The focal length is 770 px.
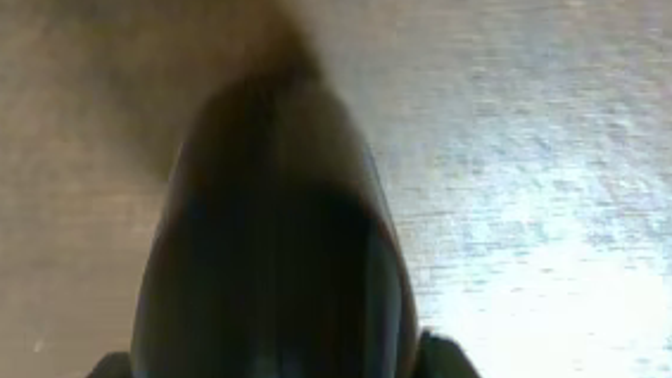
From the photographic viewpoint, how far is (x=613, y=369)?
190mm

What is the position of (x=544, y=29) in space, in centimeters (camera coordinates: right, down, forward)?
(3.9, -3.0, 14.9)

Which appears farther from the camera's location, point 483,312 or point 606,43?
point 483,312

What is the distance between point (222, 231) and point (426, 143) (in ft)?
0.243

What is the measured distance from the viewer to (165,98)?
0.484 feet

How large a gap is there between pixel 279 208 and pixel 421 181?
0.071m

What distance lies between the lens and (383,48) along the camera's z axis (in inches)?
5.81

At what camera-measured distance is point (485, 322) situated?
18.0 cm

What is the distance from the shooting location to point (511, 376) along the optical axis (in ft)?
0.617

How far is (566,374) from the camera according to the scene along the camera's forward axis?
0.189 metres

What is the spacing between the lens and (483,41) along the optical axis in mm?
149

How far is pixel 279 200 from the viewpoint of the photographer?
0.096 m

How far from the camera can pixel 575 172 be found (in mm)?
164

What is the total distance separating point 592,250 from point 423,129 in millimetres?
47

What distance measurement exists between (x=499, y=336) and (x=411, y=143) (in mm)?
53

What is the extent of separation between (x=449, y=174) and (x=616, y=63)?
3.8cm

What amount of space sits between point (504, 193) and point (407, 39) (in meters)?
0.040

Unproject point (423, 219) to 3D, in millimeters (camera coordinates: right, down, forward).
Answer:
(18, 6, 166)

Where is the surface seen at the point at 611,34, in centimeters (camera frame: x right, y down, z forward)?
(5.2, -3.0, 15.1)
